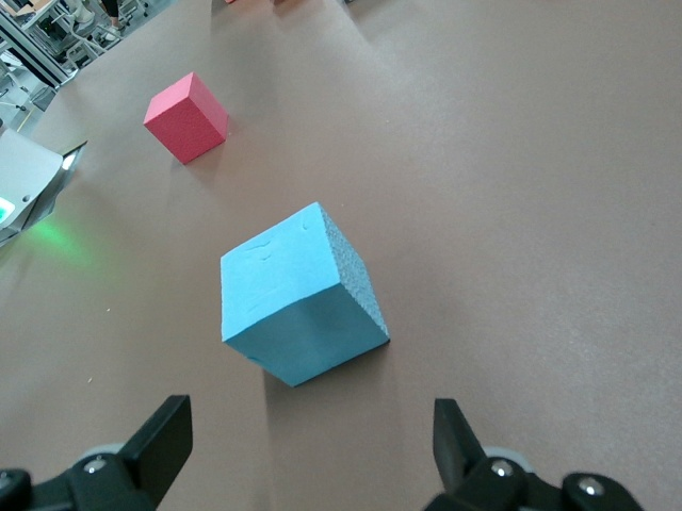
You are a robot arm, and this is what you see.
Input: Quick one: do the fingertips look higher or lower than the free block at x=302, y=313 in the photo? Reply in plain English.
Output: The fingertips are lower in the photo.
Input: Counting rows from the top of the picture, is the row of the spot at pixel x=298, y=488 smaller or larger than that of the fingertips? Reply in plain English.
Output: The row number is larger for the spot at pixel x=298, y=488.
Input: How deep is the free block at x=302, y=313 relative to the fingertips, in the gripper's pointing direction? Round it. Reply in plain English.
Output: The along-axis distance from the fingertips to the free block at x=302, y=313 works out to 0.03 meters.
